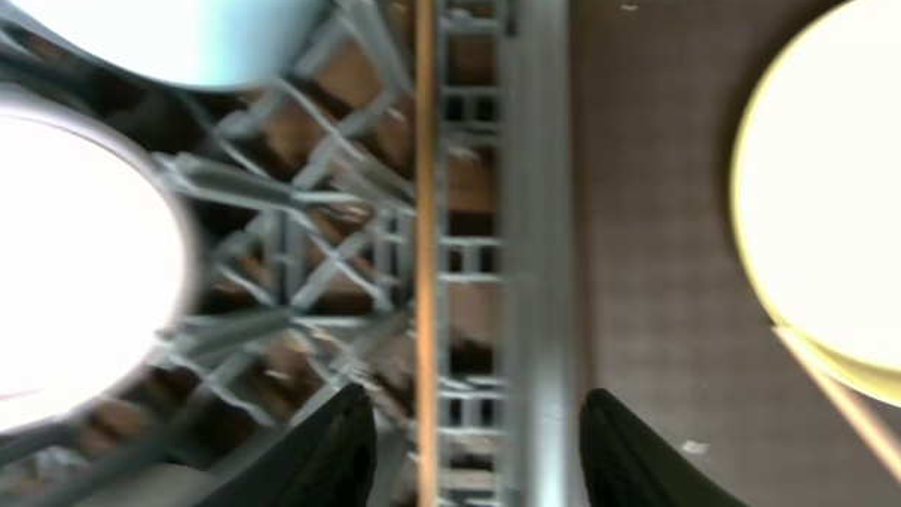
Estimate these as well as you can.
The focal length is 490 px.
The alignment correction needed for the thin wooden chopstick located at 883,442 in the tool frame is 18.9 centimeters to the right and 11.0 centimeters down.
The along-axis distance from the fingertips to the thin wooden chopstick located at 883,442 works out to 8.8 centimeters.
